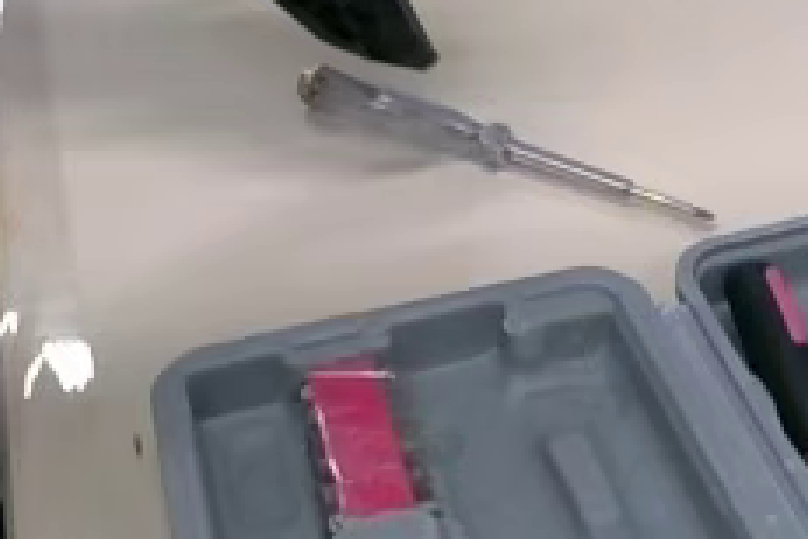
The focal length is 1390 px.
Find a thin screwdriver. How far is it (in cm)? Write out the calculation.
Location: (337, 96)
Endpoints: (298, 83), (713, 222)
Apparent size = √((713 − 298)² + (222 − 83)²) = 438 px
Real size ≈ 12.8 cm
Distance from the camera = focal length × real size ÷ apparent size = 1390 × 12.8 ÷ 438 = 40.6 cm
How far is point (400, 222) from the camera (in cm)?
38.0
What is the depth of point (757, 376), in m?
0.31
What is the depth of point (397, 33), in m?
0.38
